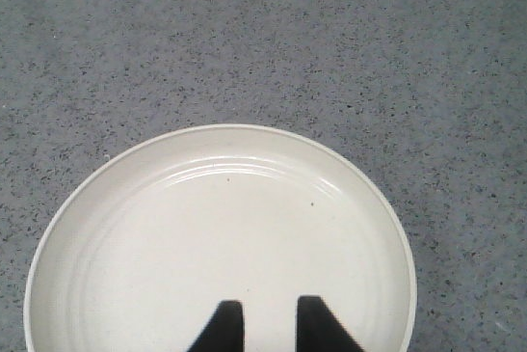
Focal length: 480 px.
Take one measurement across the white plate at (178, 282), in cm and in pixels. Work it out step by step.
Real span ≈ 19.6 cm
Edge pixels: (34, 260), (413, 320)
Span in the image = √((413 - 34)² + (320 - 260)²) = 384 px
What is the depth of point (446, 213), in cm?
30.2
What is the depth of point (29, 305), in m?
0.241
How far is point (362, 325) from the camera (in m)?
0.250
